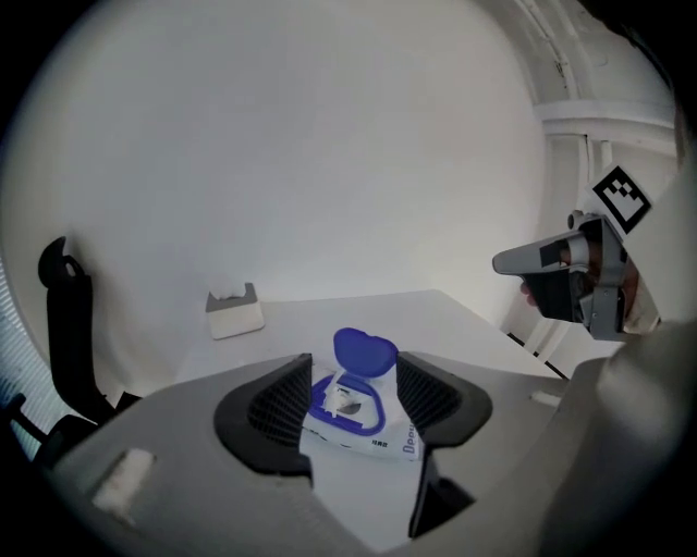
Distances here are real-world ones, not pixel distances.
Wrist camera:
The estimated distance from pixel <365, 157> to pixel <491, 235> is 69 centimetres.
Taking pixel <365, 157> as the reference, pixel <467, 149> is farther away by 6 centimetres.
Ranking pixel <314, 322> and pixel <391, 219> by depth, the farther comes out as pixel <391, 219>.
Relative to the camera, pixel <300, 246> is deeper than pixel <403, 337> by 6 centimetres.
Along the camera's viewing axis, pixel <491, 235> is 63 centimetres out.
